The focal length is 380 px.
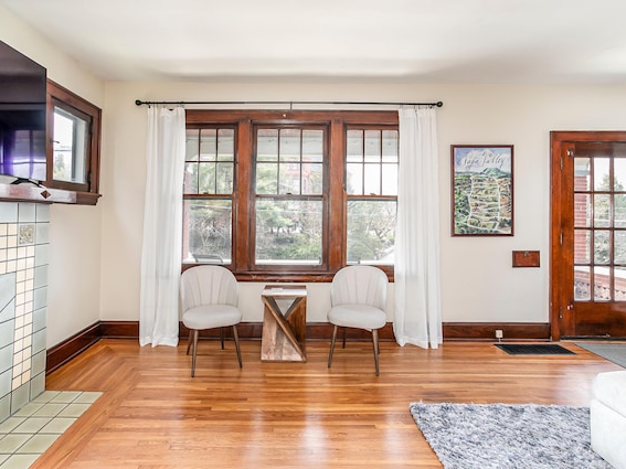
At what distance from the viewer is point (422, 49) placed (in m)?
3.05

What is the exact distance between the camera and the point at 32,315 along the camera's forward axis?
2.56 meters

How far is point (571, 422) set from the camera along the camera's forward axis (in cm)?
227

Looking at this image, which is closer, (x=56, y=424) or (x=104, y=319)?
(x=56, y=424)

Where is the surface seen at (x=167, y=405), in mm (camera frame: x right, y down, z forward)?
(-965, 1134, 2510)

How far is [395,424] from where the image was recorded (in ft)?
7.47

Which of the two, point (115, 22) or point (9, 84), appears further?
point (115, 22)

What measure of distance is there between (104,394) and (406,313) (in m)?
2.65

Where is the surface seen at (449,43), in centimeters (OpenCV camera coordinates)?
(108, -151, 295)

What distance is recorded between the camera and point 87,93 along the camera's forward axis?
357 centimetres

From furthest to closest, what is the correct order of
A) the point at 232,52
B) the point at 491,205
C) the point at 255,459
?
the point at 491,205 > the point at 232,52 > the point at 255,459

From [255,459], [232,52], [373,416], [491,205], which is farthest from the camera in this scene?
[491,205]

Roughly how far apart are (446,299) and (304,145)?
219 cm

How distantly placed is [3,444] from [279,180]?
9.37 feet

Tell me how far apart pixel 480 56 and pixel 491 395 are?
272 cm

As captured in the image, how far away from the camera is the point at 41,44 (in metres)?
2.94

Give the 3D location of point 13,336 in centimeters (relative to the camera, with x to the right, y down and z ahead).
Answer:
(-187, 63, 238)

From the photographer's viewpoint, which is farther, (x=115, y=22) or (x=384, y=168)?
(x=384, y=168)

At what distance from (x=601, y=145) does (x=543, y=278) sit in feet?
4.89

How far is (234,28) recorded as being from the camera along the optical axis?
109 inches

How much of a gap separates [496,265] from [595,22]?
7.23ft

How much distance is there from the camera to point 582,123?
12.5ft

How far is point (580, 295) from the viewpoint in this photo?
12.7 feet
